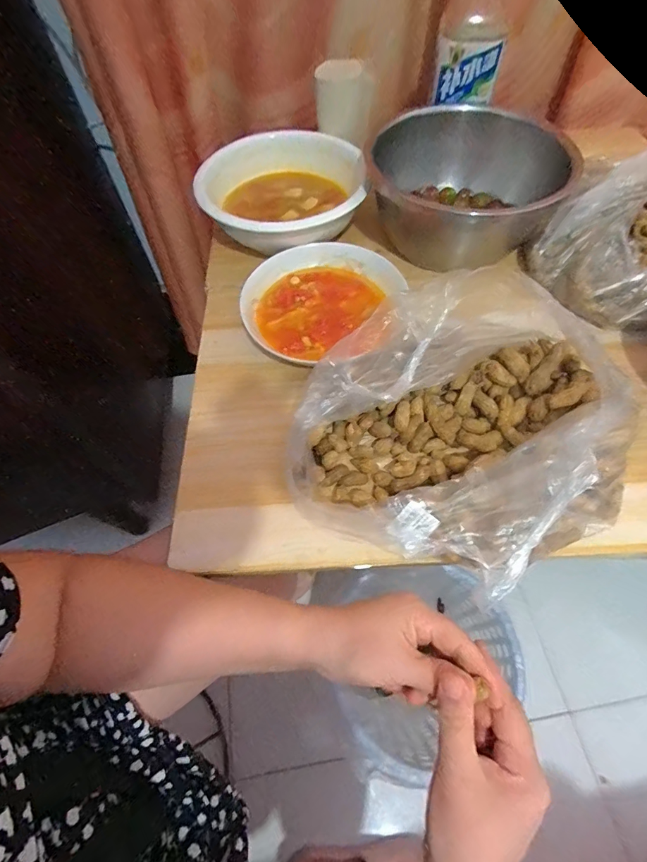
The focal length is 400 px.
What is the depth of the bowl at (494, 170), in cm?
50.5
